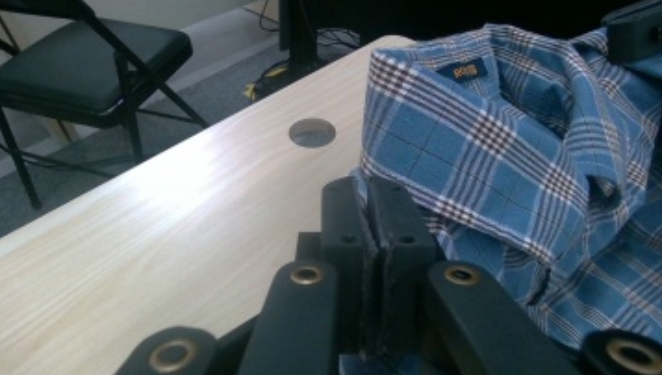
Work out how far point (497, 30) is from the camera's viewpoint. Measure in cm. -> 23.4 cm
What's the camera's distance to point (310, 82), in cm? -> 49.3 cm
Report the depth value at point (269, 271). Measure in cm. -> 30.4 cm
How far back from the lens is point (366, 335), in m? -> 0.083 m
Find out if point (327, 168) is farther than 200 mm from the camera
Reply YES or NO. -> YES
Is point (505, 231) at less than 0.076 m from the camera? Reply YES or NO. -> NO
